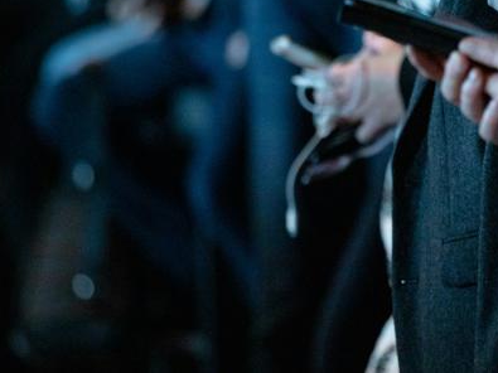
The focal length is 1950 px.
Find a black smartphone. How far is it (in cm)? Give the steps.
Location: (404, 24)
Edge pixels: (339, 8), (484, 33)
Span in the image = √((484 − 339)² + (33 − 8)²) = 147 px
Real span ≈ 11.0 cm
Depth = focal length × real span / span in the image = 1950 × 11.0 / 147 = 145.9 cm
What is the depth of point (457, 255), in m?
1.65
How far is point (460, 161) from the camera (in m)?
1.66
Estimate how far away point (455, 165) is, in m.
1.66
